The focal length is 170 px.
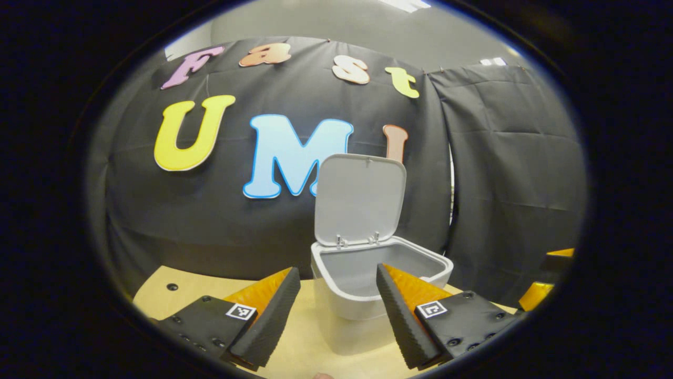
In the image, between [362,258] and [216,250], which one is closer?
[362,258]

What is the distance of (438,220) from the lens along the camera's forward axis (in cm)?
80.2

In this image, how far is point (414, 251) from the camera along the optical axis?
0.300 meters

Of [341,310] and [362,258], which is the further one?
[362,258]

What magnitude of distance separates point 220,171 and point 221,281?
472 millimetres

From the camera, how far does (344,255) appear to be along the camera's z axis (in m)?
0.339

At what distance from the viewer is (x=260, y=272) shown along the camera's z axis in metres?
0.537

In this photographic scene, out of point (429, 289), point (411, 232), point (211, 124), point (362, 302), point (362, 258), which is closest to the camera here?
point (429, 289)

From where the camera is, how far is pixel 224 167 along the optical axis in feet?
1.544

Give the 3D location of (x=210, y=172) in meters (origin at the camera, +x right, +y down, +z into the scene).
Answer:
(-0.426, -0.086, 0.451)

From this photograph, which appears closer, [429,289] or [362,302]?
[429,289]

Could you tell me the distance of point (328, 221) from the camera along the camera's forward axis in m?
0.342

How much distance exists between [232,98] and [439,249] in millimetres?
1304

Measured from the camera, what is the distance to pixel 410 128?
785 millimetres

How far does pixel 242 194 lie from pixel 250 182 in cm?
5.3

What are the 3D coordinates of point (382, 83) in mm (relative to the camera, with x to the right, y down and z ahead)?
(254, -680, 702)

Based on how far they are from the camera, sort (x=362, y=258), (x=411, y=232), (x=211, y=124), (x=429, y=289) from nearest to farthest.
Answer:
(x=429, y=289)
(x=362, y=258)
(x=211, y=124)
(x=411, y=232)

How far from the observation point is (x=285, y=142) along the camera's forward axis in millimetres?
540

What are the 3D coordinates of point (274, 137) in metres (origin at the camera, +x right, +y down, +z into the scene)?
(-0.210, -0.225, 0.523)

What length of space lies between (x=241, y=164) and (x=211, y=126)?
212 millimetres

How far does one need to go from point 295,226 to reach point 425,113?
103.2 centimetres

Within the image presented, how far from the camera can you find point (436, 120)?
0.836 metres

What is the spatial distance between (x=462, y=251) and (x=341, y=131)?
0.884m
